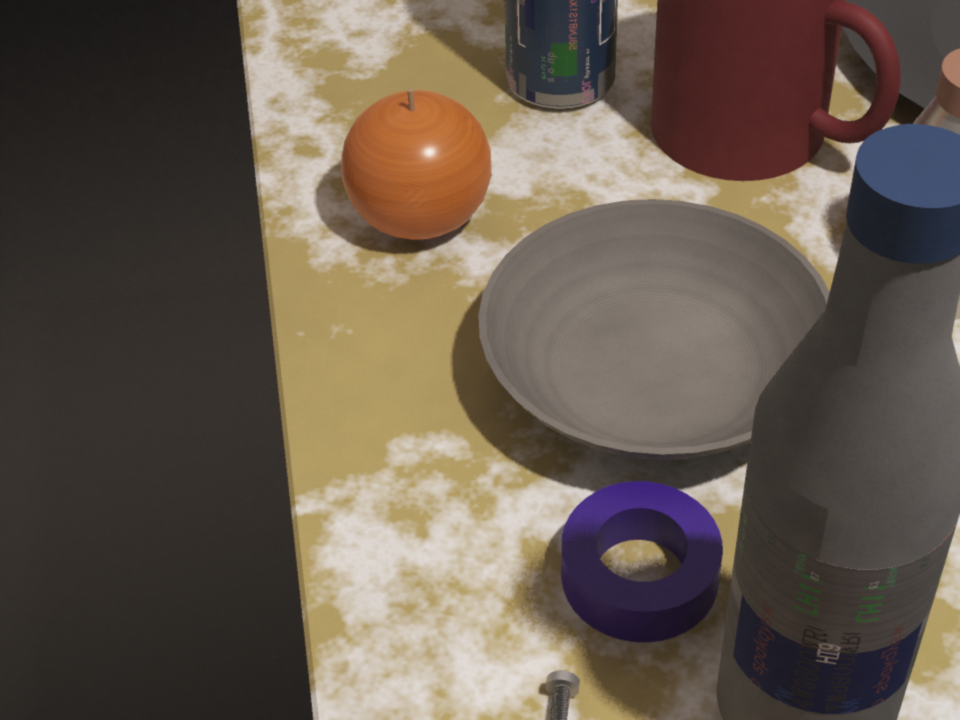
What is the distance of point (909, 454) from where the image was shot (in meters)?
0.398

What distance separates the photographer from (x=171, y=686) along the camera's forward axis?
141.0cm

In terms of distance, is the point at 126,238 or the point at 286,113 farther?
the point at 126,238

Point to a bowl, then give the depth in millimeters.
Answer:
(648, 324), 645 millimeters

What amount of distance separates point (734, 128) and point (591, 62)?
0.081 metres

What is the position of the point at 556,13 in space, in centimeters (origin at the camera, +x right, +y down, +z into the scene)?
(3.4, -15.6, 70.6)

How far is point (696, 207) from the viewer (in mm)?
650

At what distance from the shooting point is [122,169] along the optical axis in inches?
75.37

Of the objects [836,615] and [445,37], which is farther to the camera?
[445,37]

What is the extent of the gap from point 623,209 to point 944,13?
0.246m

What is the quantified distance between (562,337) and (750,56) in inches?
5.71

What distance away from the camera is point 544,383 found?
2.027 ft

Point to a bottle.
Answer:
(856, 458)

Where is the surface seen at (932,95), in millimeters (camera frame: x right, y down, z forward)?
(209, -122, 724)

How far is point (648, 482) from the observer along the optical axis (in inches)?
22.39

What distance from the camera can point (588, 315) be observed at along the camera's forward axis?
0.648 metres

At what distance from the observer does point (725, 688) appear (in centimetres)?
51.1

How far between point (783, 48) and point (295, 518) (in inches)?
11.14

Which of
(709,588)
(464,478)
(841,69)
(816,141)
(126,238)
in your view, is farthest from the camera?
(126,238)
